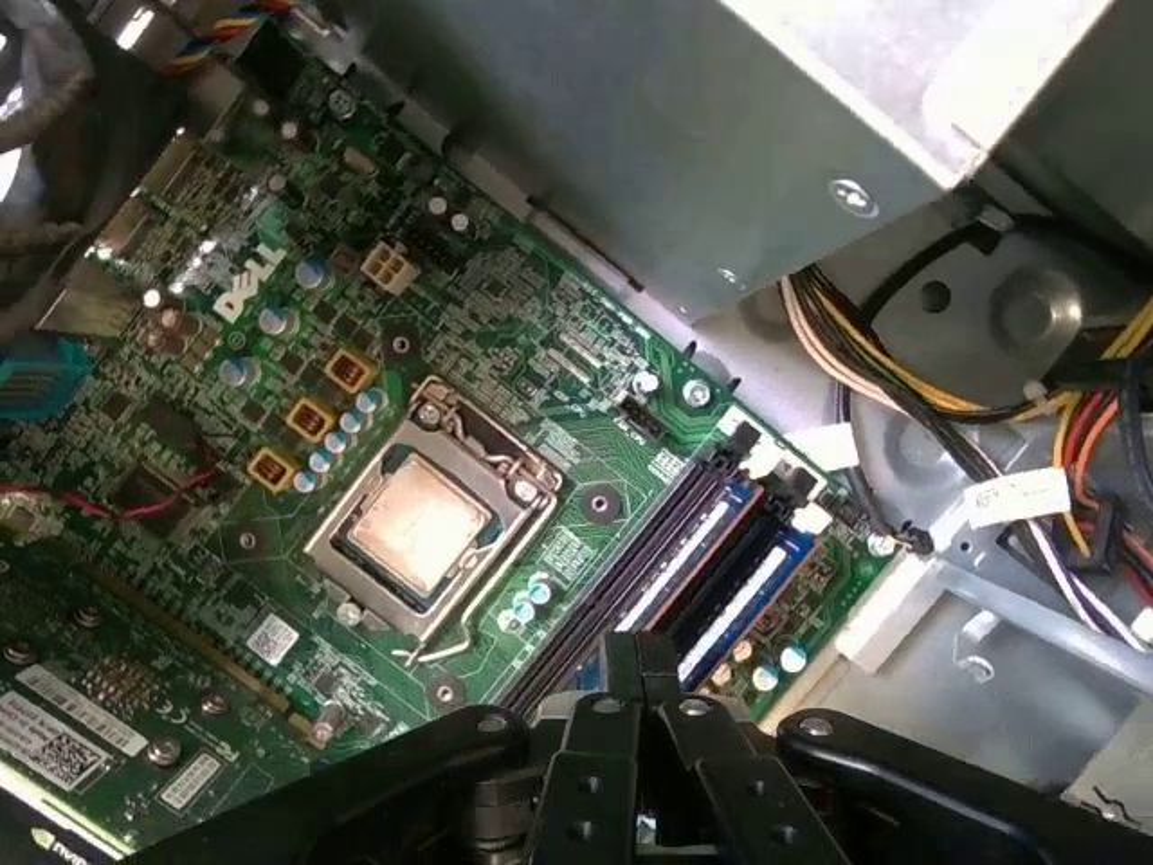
**How wide does the CPU socket measure? Report lengths in mm.**
50 mm

**What's the depth of the CPU socket in this frame? Report lengths in mm.**
207 mm

**Not the pixel distance, the real one: how far is the CPU socket at (451, 500) from the motherboard at (370, 460)? Report lengths in mm.**
26 mm

